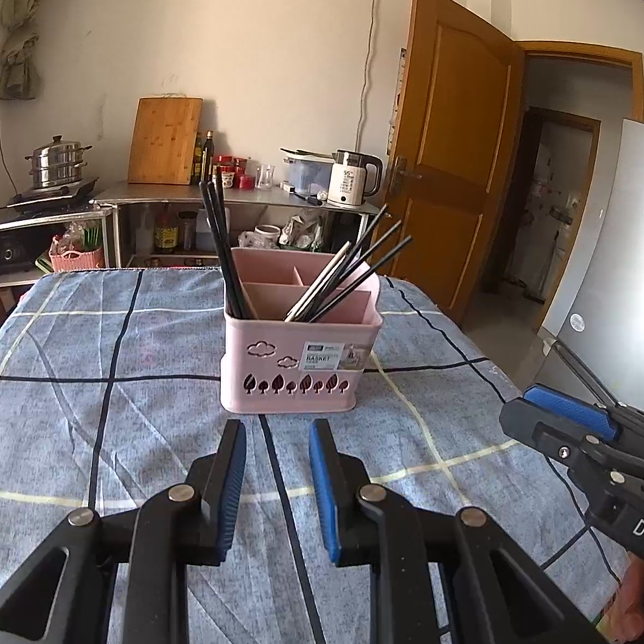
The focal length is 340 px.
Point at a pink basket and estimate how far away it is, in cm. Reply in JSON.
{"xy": [276, 366], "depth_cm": 31.8}
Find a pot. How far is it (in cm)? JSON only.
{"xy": [55, 165], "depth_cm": 98.3}
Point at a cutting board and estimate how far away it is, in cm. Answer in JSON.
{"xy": [167, 123], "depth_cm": 124.5}
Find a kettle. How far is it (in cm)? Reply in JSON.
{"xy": [348, 189], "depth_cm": 122.6}
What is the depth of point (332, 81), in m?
1.301
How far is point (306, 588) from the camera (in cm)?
19.7
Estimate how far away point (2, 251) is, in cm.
107.6
